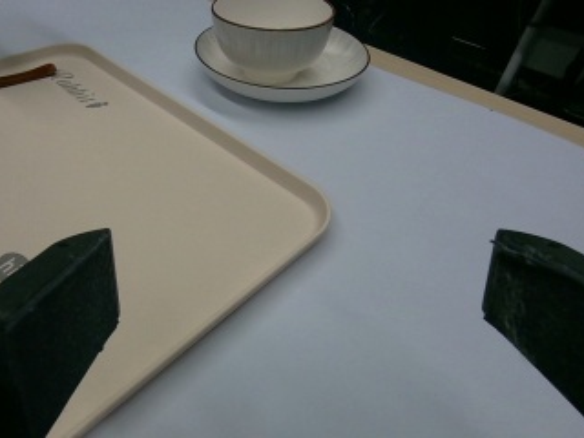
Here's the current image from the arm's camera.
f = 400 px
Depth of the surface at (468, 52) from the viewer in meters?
Maybe 1.900 m.
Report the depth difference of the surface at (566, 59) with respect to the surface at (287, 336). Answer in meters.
The surface at (566, 59) sits 1.146 m further back.
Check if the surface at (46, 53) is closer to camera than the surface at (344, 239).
Nope
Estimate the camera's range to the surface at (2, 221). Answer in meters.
Roughly 0.251 m from the viewpoint.
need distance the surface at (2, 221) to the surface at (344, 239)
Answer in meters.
Straight line: 0.230 m.
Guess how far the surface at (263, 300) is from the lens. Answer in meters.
About 0.232 m from the camera.
